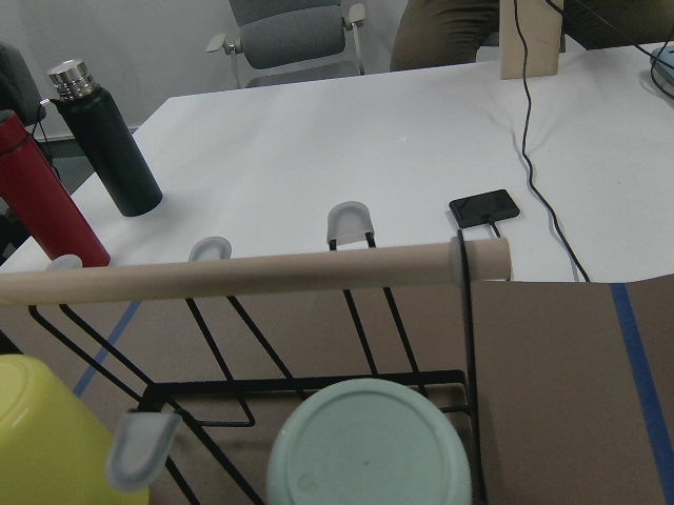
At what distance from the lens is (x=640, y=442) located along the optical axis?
0.894 ft

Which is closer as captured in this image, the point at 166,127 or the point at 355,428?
the point at 355,428

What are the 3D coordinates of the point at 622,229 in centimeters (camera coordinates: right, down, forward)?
(31.9, -2.7, 54.4)

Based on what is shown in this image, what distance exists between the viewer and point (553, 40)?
2.673 ft

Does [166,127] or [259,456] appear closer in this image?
[259,456]

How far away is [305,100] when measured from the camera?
3.175ft

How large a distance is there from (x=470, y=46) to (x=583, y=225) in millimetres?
669

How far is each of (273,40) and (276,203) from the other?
1.462 meters

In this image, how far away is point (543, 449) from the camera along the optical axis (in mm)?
280

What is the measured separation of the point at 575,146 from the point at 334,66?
1.491 m

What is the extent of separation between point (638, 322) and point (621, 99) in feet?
1.841

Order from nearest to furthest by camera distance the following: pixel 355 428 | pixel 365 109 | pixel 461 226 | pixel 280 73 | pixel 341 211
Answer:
1. pixel 355 428
2. pixel 341 211
3. pixel 461 226
4. pixel 365 109
5. pixel 280 73

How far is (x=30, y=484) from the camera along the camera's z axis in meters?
0.168

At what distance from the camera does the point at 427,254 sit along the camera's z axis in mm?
161

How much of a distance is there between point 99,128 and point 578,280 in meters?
0.631

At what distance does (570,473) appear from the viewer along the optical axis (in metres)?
0.268

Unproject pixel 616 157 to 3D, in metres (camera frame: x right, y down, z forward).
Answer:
(0.369, -0.129, 0.644)

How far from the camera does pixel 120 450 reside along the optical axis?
0.511 feet

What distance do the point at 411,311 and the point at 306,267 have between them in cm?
21.8

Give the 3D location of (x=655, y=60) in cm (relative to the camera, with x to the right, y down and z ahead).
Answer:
(49.9, -30.4, 76.1)

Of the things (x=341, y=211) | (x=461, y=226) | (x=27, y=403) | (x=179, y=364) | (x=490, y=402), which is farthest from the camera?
(x=461, y=226)

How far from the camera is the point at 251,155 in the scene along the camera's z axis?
84.1 centimetres

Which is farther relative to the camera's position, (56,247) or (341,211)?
(56,247)
